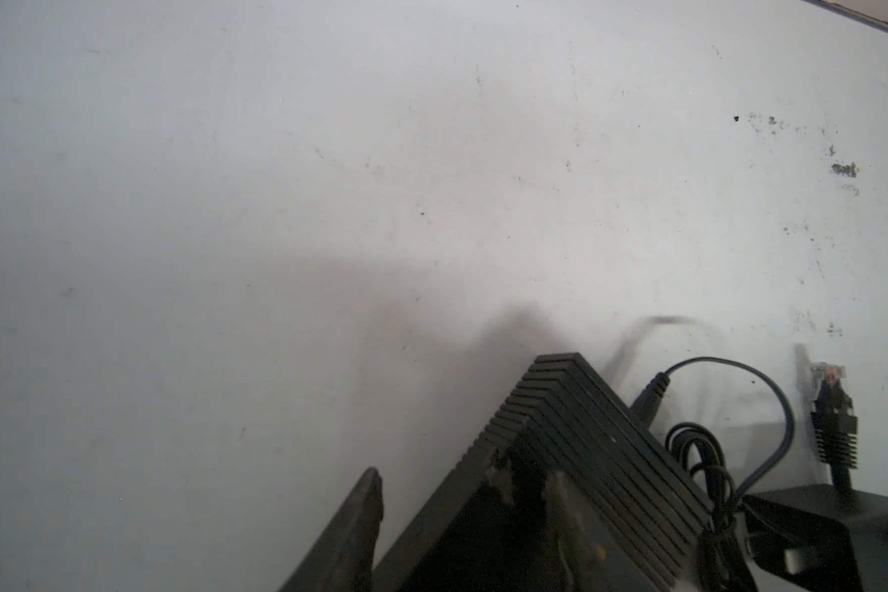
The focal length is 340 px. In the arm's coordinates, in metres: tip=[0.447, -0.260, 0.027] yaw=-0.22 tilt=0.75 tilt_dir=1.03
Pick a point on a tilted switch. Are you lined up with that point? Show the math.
Tilted switch: pixel (607, 455)
Spot straight below the gripper: (439, 466)
Error right in the image ≈ 0.045 m
Error up in the image ≈ 0.006 m
Image right, in the arm's axes = (cos(yaw), sin(yaw)) = (cos(-0.22), sin(-0.22)) = (0.976, -0.218)
Image up, in the arm's axes = (-sin(yaw), cos(yaw)) = (0.218, 0.976)
Move = error right · image right + error up · image up = 0.045 · (0.976, -0.218) + 0.006 · (0.218, 0.976) = (0.045, -0.004) m
Goal = tip + move = (0.447, -0.260) + (0.045, -0.004) = (0.492, -0.264) m
Distance to move = √(0.045² + (-0.004)²) = 0.045 m
Lined up (within 0.02 m)? 0.045 ≥ 0.02, so no
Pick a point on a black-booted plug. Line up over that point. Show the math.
Black-booted plug: pixel (832, 409)
Spot straight below the gripper: (439, 466)
Error right in the image ≈ 0.184 m
Error up in the image ≈ 0.014 m
Image right, in the arm's axes = (cos(yaw), sin(yaw)) = (cos(-0.22), sin(-0.22)) = (0.976, -0.218)
Image up, in the arm's axes = (-sin(yaw), cos(yaw)) = (0.218, 0.976)
Move = error right · image right + error up · image up = 0.184 · (0.976, -0.218) + 0.014 · (0.218, 0.976) = (0.183, -0.026) m
Goal = tip + move = (0.447, -0.260) + (0.183, -0.026) = (0.630, -0.286) m
Distance to move = √(0.183² + (-0.026)²) = 0.185 m
Lined up before moving (within 0.02 m)? 0.185 ≥ 0.02, so no
